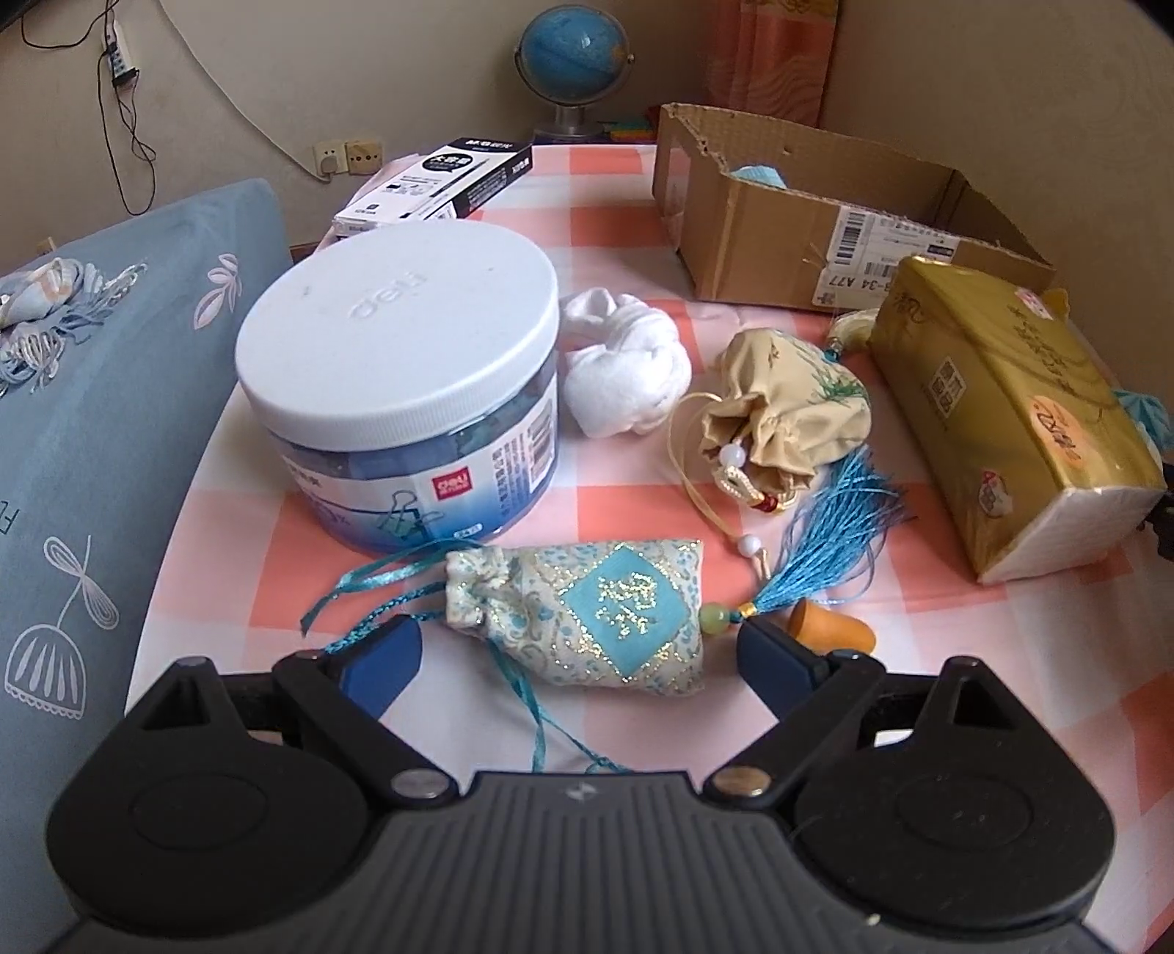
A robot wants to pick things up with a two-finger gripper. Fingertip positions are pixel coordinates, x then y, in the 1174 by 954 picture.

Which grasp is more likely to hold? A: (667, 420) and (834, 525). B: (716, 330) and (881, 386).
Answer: A

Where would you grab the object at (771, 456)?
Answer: [[684, 382], [880, 477]]

